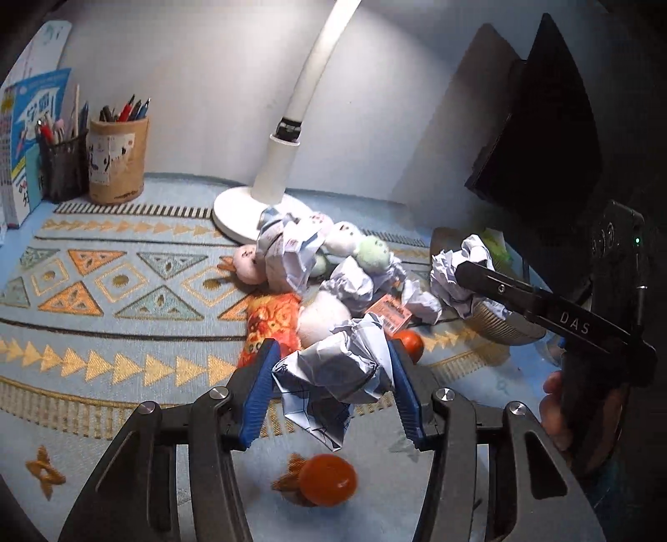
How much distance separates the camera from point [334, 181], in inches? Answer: 18.3
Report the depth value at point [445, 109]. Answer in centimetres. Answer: 40.4
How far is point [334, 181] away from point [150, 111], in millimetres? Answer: 357
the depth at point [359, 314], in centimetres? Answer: 27.0
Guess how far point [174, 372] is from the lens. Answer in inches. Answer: 6.2
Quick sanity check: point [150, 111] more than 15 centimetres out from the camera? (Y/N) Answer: Y
